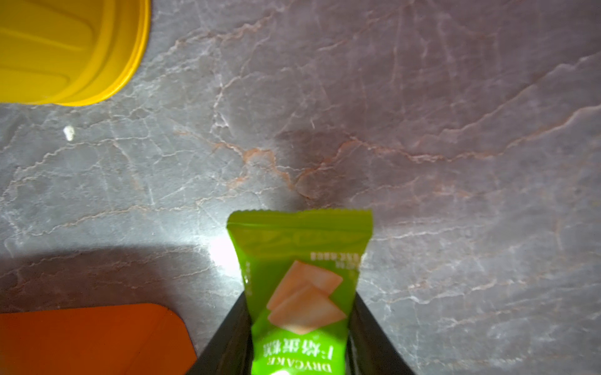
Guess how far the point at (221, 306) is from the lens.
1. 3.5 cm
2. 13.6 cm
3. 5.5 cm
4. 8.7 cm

2. 13.6 cm

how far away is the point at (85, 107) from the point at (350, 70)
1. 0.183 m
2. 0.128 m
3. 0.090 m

2. 0.128 m

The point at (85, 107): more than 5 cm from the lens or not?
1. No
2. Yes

2. Yes

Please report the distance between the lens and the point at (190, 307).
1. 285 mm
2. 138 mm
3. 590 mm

2. 138 mm

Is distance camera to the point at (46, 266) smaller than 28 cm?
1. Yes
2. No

1. Yes

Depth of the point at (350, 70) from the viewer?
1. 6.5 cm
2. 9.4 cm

2. 9.4 cm

